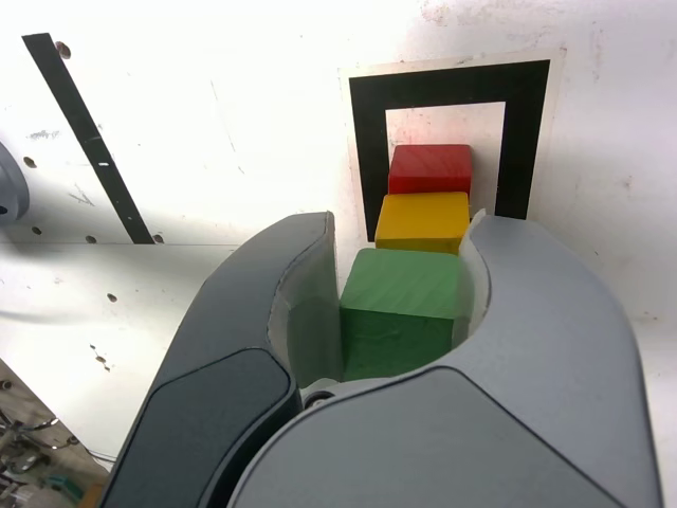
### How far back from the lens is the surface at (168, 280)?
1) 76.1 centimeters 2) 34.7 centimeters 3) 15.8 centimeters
2

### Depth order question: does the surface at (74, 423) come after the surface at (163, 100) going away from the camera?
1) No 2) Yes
2

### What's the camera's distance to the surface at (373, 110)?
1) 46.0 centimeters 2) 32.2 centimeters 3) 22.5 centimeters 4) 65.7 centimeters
3

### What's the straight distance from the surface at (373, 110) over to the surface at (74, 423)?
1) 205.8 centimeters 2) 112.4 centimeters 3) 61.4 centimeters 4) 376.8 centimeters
3

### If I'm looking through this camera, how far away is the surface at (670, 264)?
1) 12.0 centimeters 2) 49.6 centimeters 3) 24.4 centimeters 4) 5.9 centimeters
3

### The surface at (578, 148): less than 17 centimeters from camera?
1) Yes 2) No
2

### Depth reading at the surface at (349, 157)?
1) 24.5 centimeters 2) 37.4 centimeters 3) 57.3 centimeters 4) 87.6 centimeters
1

